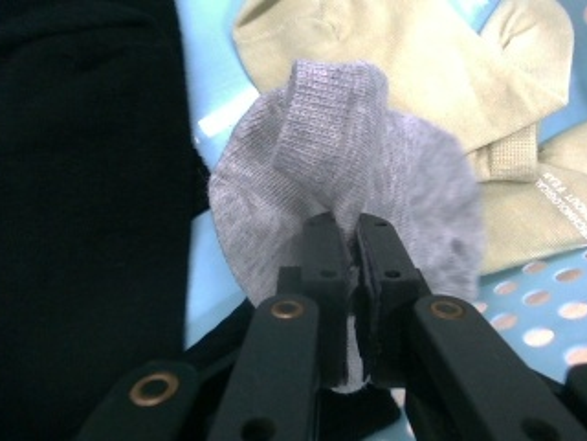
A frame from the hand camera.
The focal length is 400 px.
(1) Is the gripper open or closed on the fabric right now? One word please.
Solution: Closed
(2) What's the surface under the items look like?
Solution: Light blue surface, partly dotted
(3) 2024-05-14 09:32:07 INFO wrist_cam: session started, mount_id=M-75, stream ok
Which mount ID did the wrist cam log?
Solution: The logged mount ID is M-75.
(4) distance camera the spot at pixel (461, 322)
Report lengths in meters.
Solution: 0.068 m
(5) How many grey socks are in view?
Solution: There is one grey sock.
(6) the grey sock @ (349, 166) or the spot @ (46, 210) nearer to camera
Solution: the grey sock
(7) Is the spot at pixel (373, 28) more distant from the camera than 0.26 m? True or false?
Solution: false
